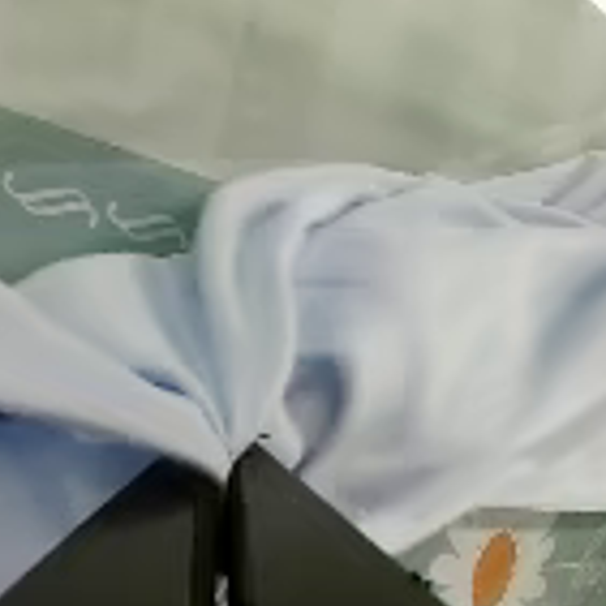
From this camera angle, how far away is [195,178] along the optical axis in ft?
0.986

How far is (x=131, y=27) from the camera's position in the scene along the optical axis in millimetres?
275

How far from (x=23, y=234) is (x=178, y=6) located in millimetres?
80

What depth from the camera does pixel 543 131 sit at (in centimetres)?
45.3

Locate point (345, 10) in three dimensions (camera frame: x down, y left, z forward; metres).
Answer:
(-0.096, -0.014, 0.342)

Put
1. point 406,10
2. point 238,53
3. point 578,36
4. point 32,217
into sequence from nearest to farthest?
point 32,217, point 238,53, point 406,10, point 578,36

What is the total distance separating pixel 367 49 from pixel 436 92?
0.044 metres

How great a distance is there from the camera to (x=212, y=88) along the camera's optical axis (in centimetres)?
30.0

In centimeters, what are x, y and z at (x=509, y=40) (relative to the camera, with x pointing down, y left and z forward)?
(-10.5, -8.2, 42.1)

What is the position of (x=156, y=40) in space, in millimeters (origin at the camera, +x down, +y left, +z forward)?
(-72, 40, 283)

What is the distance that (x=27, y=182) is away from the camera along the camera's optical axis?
0.841 feet

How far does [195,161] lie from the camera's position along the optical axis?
299 millimetres

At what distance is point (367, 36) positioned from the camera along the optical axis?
13.87 inches

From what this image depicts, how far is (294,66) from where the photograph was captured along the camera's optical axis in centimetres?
32.6

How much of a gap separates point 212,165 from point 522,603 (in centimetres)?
30.9

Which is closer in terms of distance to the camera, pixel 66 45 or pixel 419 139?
pixel 66 45

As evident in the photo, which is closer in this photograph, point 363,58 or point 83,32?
point 83,32

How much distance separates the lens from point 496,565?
0.482 metres

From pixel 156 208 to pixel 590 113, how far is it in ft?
0.876

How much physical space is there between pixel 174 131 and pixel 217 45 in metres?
0.030

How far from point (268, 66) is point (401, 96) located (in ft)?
0.233

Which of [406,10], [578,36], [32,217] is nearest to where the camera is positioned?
[32,217]

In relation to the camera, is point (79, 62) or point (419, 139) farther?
point (419, 139)
